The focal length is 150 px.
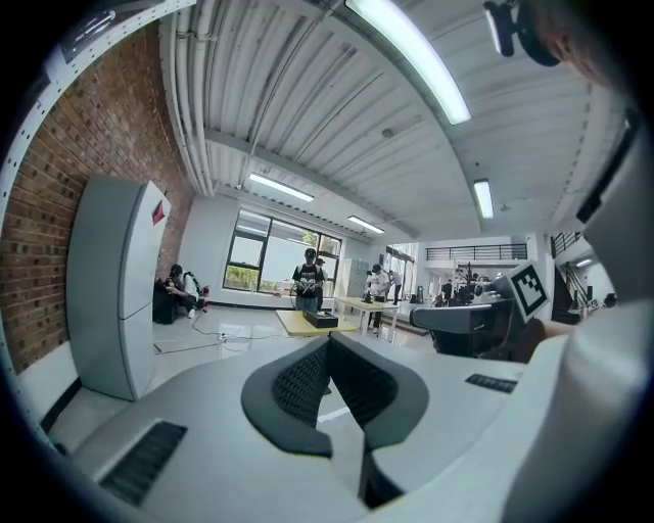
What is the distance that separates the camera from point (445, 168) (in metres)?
1.674

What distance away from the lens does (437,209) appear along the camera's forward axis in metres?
2.803

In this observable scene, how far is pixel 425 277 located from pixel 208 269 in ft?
21.388

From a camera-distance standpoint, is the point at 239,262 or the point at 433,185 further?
the point at 239,262

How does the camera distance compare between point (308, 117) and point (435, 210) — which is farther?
point (435, 210)

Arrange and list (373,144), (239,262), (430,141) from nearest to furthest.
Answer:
(430,141), (373,144), (239,262)

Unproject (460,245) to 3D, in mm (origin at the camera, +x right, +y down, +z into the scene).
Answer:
(4369, -449, 4220)

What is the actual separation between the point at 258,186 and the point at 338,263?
338.9 cm

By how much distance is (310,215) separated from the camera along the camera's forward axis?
4380mm

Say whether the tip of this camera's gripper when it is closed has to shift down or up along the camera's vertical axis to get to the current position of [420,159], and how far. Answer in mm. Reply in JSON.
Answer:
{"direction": "up", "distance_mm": 1398}

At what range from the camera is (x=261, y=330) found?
8.049ft

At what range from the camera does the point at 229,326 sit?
7.382 ft

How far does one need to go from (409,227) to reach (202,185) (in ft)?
16.601

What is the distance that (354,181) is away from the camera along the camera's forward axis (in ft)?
8.295

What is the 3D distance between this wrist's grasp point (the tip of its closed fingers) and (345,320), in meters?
4.337

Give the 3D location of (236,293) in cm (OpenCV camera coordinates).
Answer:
(-226.0, 84.8, 340.9)

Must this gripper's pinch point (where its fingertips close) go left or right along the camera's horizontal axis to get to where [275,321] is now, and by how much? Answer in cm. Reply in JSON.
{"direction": "left", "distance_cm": 115.5}

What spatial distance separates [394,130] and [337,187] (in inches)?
56.85

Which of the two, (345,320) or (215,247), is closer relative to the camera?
(215,247)

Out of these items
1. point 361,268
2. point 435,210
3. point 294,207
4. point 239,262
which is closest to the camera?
point 435,210

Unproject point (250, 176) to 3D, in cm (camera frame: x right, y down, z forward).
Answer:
(-121.0, -129.0, 208.1)

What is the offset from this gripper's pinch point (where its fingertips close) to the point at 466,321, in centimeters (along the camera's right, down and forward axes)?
(15.2, 1.9, 2.8)

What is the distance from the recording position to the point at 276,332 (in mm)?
2504

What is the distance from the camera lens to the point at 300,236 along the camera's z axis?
4.621m

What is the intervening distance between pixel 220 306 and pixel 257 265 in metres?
1.395

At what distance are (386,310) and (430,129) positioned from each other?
2687mm

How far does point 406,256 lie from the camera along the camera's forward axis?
507.0 cm
